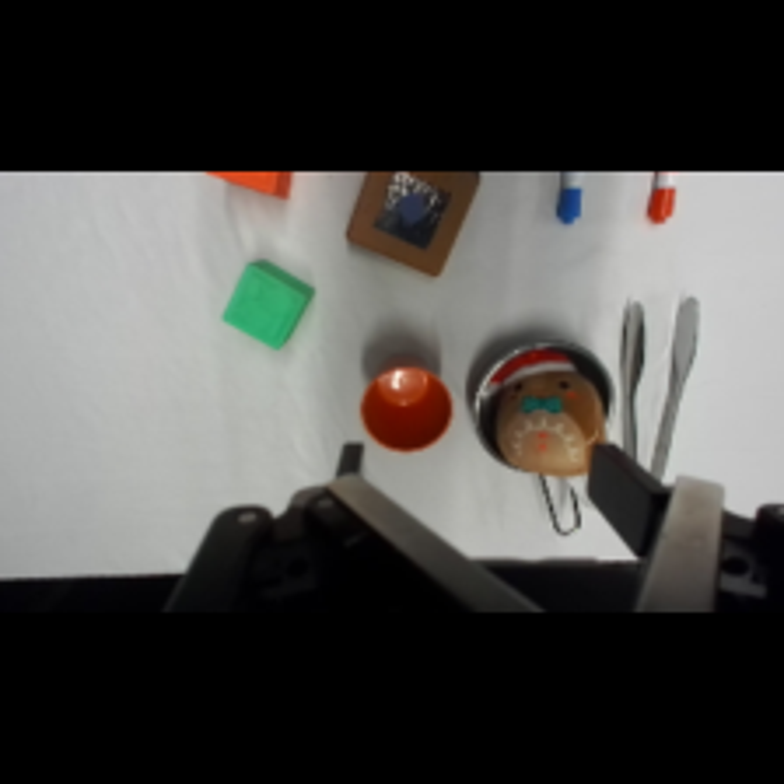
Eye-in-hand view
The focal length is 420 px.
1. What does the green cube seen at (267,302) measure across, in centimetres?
5.6
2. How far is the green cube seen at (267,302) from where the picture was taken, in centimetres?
37.0
